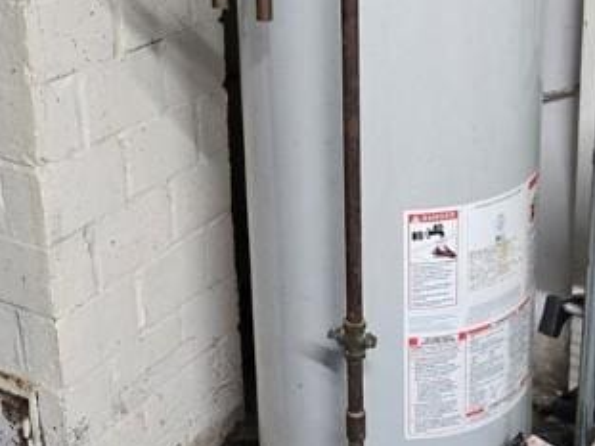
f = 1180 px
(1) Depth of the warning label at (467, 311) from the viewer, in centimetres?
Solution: 179.3 centimetres.
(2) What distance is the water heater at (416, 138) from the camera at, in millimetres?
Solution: 1711 millimetres.
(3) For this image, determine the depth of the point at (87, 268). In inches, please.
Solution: 82.7 inches.
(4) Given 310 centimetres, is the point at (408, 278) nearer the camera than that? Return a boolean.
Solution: True
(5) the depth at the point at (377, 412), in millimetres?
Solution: 1843 millimetres.
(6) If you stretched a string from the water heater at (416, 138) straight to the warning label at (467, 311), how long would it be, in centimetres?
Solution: 29.3 centimetres.
